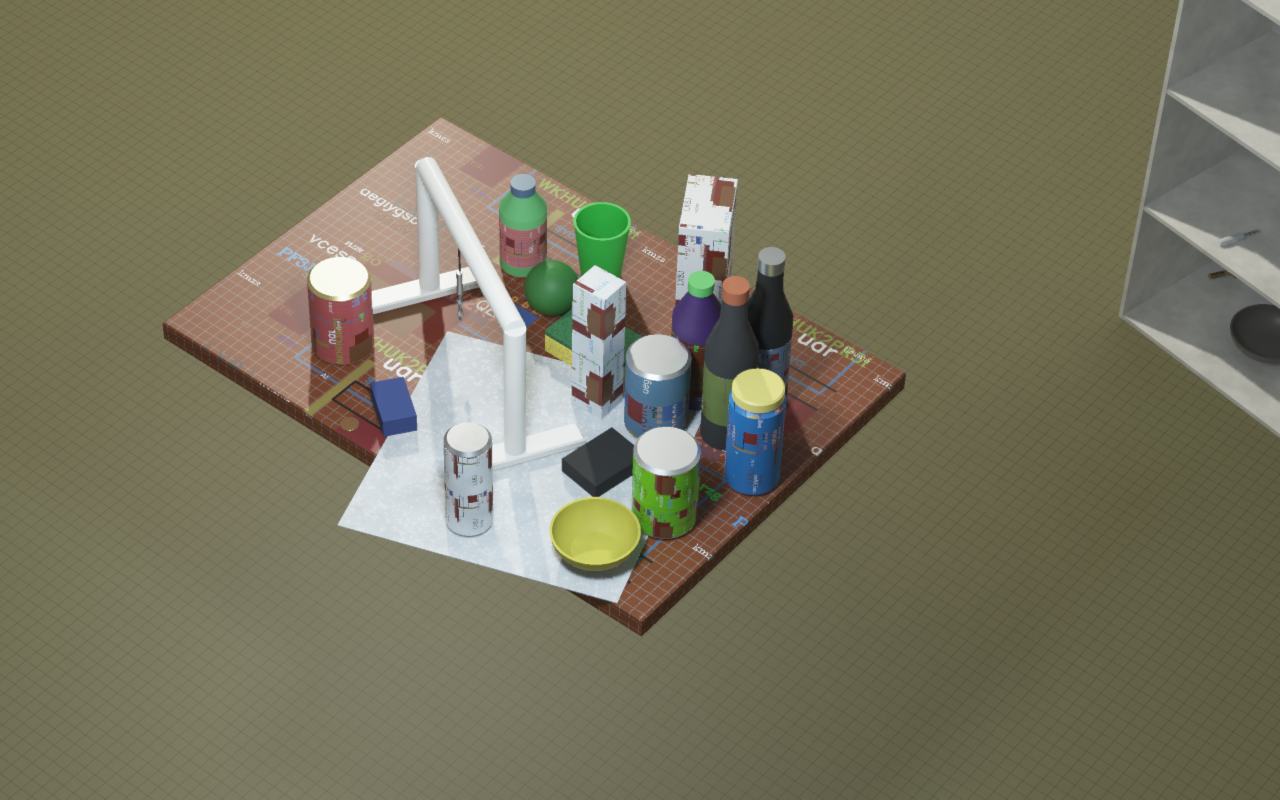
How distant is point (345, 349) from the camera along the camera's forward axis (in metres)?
3.487

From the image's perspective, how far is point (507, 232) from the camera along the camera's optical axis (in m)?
3.581

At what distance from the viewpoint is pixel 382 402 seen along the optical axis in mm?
3431

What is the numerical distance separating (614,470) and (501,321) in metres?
0.228

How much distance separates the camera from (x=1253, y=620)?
14.485 feet

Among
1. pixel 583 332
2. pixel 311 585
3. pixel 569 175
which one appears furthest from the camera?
pixel 569 175

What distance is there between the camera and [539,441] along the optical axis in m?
3.411

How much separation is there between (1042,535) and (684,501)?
1361 mm

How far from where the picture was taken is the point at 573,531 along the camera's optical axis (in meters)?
3.319

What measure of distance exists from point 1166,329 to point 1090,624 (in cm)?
65.3

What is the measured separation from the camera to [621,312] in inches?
132.63

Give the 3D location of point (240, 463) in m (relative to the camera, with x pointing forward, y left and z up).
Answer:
(4.584, 0.612, -0.097)

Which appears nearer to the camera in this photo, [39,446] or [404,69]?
[39,446]

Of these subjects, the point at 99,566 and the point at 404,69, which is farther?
the point at 404,69

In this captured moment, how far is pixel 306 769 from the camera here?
4.173m

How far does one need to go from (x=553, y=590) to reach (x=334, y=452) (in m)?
0.439

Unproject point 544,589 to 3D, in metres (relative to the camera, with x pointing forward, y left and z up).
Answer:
(4.420, 0.141, -0.280)

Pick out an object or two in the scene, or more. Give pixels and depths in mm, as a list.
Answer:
- ball (550,287): 3530 mm
- box (598,341): 3371 mm
